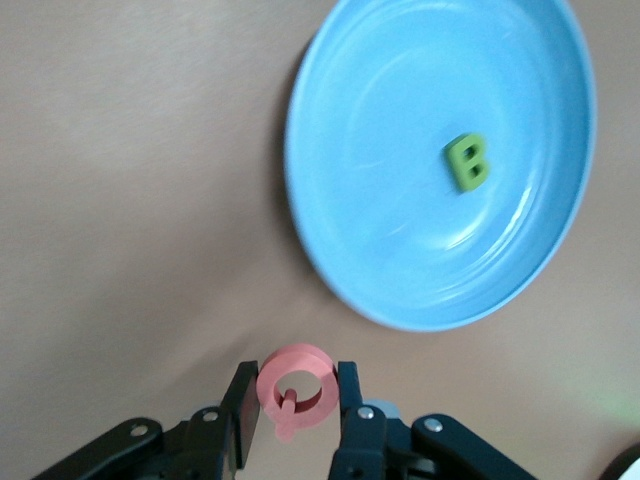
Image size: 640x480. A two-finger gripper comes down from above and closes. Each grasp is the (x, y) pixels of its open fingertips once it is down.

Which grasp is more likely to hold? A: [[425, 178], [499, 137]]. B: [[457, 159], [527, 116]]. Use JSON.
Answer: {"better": "A", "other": "finger_hits_object"}

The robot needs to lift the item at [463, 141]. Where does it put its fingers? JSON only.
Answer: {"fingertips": [[436, 181], [494, 141]]}

